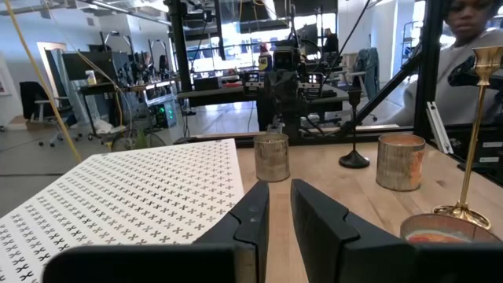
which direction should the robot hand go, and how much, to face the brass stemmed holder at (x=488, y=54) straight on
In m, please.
0.263 right, 0.053 up
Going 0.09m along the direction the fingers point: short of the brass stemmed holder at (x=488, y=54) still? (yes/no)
yes
